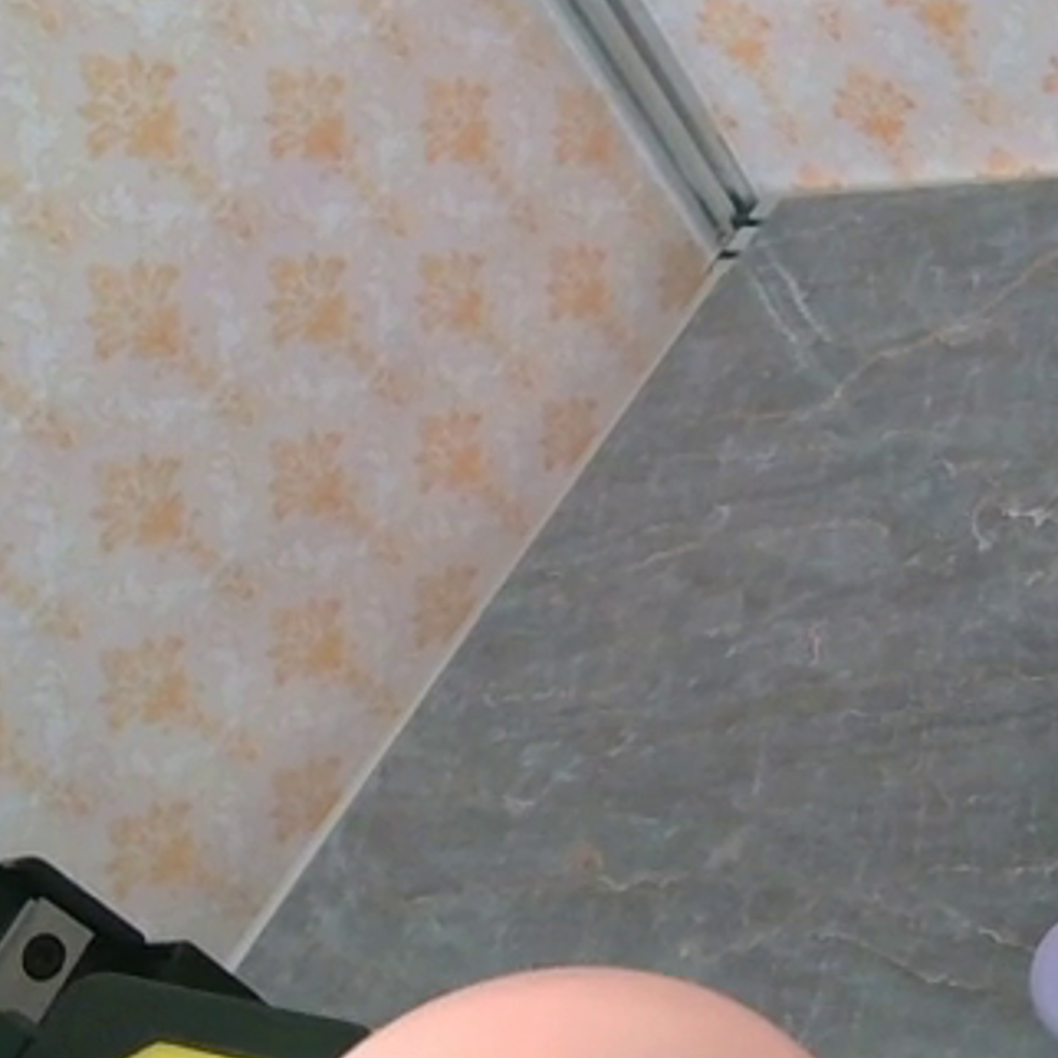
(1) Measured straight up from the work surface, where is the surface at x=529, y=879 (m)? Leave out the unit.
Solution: 0.000
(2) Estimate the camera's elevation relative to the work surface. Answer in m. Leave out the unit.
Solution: 0.396
